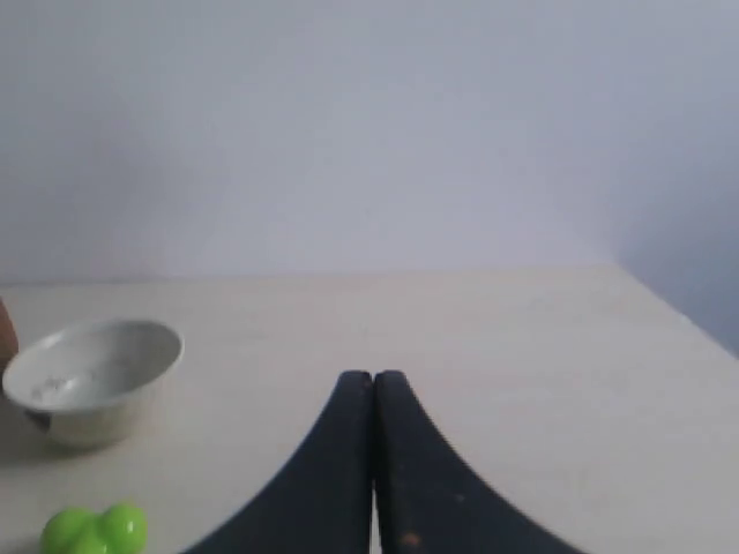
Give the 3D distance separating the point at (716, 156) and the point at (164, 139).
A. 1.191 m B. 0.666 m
B

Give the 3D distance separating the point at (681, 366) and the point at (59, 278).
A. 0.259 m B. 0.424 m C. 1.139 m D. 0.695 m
D

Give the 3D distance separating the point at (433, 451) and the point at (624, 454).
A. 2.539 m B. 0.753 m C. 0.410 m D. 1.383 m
C

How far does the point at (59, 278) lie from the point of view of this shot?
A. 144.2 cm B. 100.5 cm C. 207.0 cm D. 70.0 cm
D

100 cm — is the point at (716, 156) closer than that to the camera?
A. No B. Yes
B

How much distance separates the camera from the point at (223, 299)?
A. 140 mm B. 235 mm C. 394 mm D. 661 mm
D

